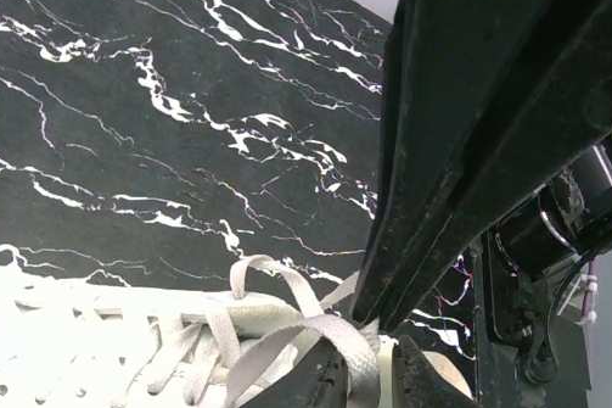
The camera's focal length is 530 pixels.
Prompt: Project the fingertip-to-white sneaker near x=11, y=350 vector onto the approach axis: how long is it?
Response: Approx. 0.7 in

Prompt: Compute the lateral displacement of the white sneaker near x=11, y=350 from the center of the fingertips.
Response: Left by 5.0 in

